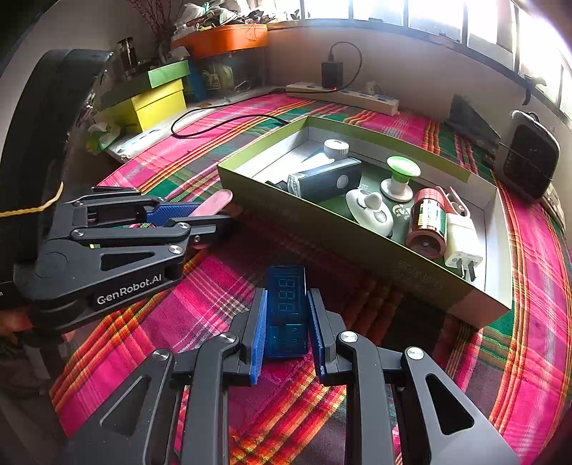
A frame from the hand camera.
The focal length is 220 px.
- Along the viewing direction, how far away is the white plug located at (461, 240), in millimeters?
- It's roughly 124 mm from the lens.
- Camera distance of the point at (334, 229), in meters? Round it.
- It's roughly 0.13 m from the lens.
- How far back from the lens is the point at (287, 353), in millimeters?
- The depth is 104 mm.
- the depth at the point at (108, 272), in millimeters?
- Its depth is about 64 mm.
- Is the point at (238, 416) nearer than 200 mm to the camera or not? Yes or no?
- yes
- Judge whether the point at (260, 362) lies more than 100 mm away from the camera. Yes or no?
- no
